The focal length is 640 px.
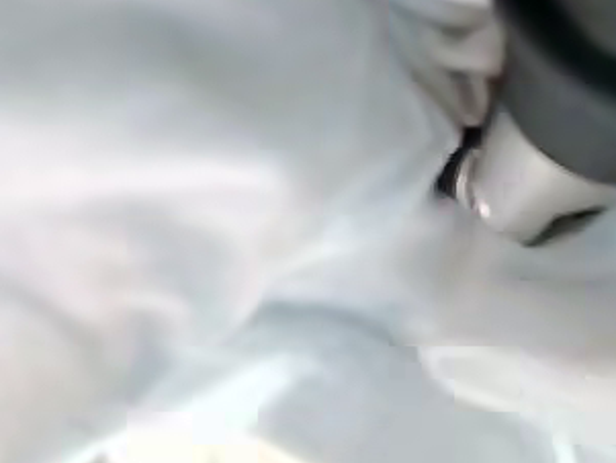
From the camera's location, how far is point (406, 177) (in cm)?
11.5

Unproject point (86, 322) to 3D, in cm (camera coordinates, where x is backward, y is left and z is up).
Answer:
(-12.9, 4.1, -1.7)

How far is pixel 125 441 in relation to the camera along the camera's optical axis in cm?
14.4

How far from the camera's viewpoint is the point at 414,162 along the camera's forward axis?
115 mm

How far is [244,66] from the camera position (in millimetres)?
97

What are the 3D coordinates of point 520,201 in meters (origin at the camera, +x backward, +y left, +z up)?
(-0.105, -0.037, 0.005)

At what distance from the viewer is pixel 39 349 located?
5.15 inches

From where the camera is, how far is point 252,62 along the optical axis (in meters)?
0.10

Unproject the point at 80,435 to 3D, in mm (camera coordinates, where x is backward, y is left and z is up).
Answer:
(-134, 44, -40)

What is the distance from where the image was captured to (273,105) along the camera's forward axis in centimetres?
9.9

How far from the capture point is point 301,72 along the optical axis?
9.9 centimetres

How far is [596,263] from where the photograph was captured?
4.77 inches
